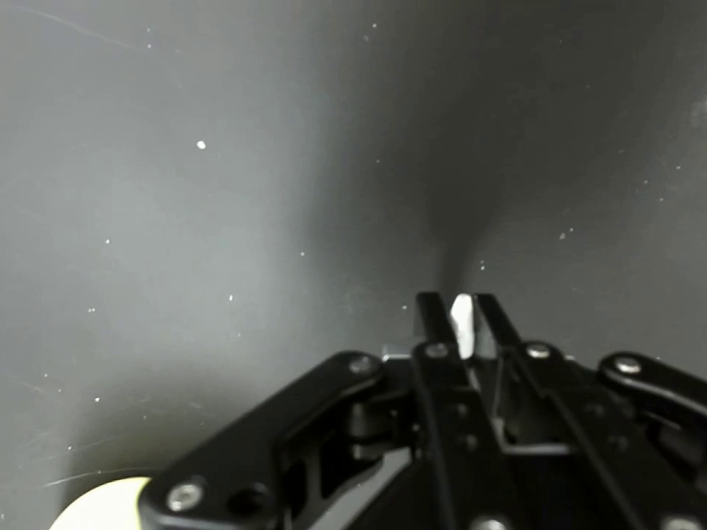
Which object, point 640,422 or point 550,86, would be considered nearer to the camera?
point 640,422

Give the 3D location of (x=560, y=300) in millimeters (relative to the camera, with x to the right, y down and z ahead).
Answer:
(86, 15, 223)

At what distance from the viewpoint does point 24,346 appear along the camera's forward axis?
0.215 metres

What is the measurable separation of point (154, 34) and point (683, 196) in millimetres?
206

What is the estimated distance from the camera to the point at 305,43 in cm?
18.8

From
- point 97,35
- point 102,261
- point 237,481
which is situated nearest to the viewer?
point 237,481

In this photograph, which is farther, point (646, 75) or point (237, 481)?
point (646, 75)

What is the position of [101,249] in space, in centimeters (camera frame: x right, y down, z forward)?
(-9.5, -0.6, 20.5)

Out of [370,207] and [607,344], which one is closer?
[370,207]

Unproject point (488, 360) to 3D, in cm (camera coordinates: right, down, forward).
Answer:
(3.7, 2.6, 14.8)

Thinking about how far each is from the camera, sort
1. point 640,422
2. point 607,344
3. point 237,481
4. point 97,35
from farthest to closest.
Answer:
point 607,344, point 97,35, point 640,422, point 237,481

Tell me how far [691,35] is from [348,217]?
0.141 metres

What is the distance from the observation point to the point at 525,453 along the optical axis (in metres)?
0.096

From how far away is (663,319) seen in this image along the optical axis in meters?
0.228

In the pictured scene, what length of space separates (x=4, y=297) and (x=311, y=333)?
118 millimetres

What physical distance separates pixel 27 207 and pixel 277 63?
0.105 m

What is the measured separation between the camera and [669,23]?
0.193m

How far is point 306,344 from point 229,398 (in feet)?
0.133

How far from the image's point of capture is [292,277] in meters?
0.213

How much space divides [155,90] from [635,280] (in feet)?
0.657

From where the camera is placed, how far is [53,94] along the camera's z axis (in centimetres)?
18.8

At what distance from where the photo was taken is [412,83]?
194 mm

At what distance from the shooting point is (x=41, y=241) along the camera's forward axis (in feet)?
0.667
